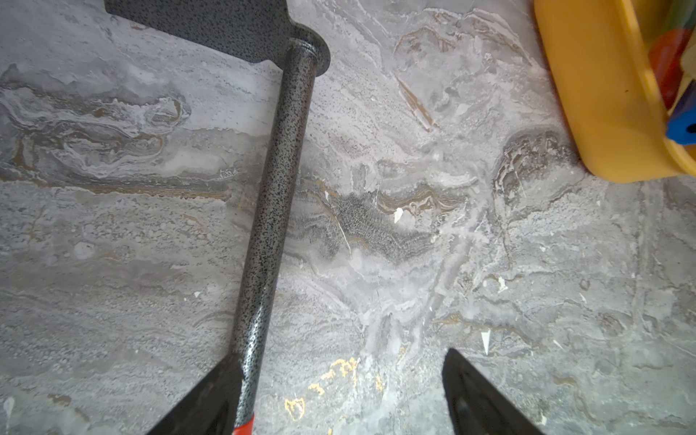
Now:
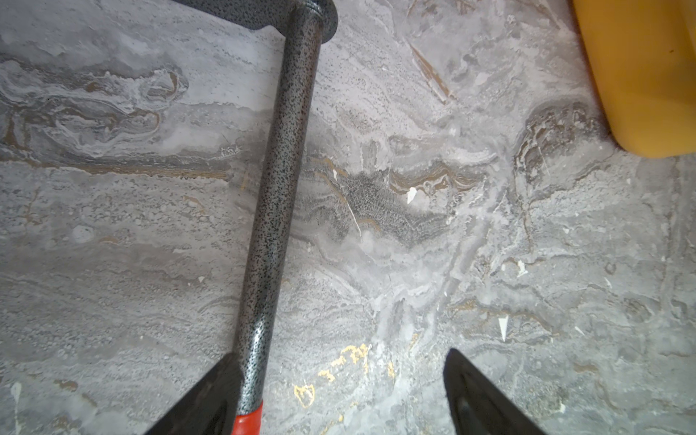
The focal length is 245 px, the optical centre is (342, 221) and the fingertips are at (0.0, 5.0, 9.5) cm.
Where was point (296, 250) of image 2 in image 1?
[289, 267]
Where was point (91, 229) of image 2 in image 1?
[93, 245]
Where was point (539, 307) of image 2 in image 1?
[520, 321]
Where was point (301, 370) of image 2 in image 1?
[292, 383]
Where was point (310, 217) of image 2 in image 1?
[303, 235]
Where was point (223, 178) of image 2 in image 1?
[221, 198]
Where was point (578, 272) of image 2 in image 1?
[554, 288]
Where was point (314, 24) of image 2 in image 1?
[308, 61]
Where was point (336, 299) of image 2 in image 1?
[327, 313]
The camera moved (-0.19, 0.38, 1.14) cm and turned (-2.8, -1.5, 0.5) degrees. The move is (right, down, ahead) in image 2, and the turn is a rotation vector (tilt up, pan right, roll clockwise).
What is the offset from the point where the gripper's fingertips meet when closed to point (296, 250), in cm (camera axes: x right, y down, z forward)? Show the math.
Match in image 1: (289, 267)
Lens distortion: small
Corrected for the turn = (289, 267) rotated by (2.8, 1.5, -0.5) degrees = (296, 255)
Disparity in y = 255 − 250 = 5 px, too small to triangulate
Depth ≈ 17.0 cm
Right of the camera = (x − centre x) × depth ÷ focal length = (296 − 342) × 17.0 ÷ 245 = -3.2 cm
Down from the camera = (y − centre y) × depth ÷ focal length = (250 − 221) × 17.0 ÷ 245 = 2.0 cm
From the fingertips = (right, down, depth) − fingertips = (-3.2, 2.0, 17.0) − (0.0, 5.0, 9.5) = (-3.2, -3.0, 7.5) cm
Between the fingers? no
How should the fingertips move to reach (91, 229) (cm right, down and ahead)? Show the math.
Match in image 1: (93, 245)
Lens distortion: small
Corrected for the turn = (93, 245) rotated by (2.8, 1.5, -0.5) degrees = (107, 235)
Disparity in x = 107 − 91 = 16 px
Pixels from centre = 107 − 342 = -235 px
Depth = (focal length × move right − pixels from centre × move ahead) ÷ disparity = (245 × (-0.19) − (-235) × 1.14) ÷ 16 = (-46.55 − (-267.9)) ÷ 16 = 221.35 ÷ 16 = 13.8 cm
Right of the camera = (x − centre x) × depth ÷ focal length = (91 − 342) × 13.8 ÷ 245 = -14.1 cm
Down from the camera = (y − centre y) × depth ÷ focal length = (229 − 221) × 13.8 ÷ 245 = 0.5 cm
From the fingertips = (right, down, depth) − fingertips = (-14.1, 0.5, 13.8) − (0.0, 5.0, 9.5) = (-14.1, -4.5, 4.3) cm
Between the fingers? no
